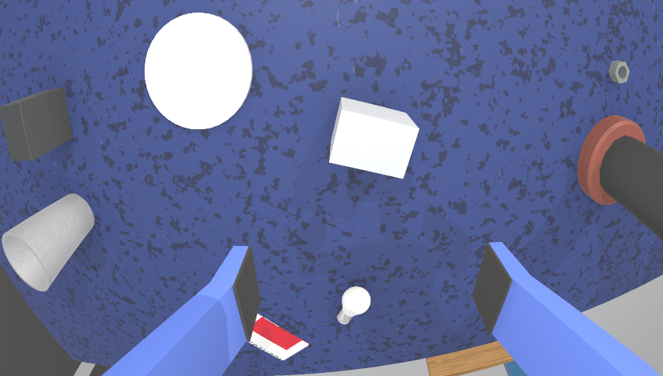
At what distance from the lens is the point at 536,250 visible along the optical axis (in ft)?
0.982

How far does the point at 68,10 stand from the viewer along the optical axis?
7.93 inches

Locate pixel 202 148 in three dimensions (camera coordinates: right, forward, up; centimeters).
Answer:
(-10.7, 26.0, 3.3)

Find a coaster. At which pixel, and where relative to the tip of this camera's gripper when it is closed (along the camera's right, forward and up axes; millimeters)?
[198, 70], offset (-114, 124, 118)

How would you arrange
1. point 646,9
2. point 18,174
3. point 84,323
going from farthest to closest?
point 84,323
point 18,174
point 646,9

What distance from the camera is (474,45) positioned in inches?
8.59

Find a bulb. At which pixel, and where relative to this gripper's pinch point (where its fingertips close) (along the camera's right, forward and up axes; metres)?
(353,304), offset (0.008, 0.193, -0.081)

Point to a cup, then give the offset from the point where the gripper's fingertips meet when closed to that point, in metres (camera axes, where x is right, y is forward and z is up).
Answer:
[48,240], offset (-0.269, 0.115, -0.019)

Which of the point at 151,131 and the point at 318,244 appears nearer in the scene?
the point at 151,131

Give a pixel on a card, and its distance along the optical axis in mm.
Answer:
(275, 339), 361 mm

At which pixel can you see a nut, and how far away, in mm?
(622, 71), 209 mm

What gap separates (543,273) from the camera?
0.314 m

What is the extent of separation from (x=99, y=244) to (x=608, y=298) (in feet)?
2.217

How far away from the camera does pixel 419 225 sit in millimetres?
287

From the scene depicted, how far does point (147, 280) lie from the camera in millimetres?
330

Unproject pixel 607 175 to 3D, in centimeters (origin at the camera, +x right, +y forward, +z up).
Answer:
(24.9, 22.4, 1.2)

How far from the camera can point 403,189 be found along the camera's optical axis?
0.272 m

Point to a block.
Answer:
[372,138]

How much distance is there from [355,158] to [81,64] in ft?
0.852

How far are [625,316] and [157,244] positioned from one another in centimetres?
282.8

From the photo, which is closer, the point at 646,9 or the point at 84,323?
the point at 646,9

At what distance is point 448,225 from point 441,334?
158 millimetres

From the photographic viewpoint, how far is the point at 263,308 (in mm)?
338
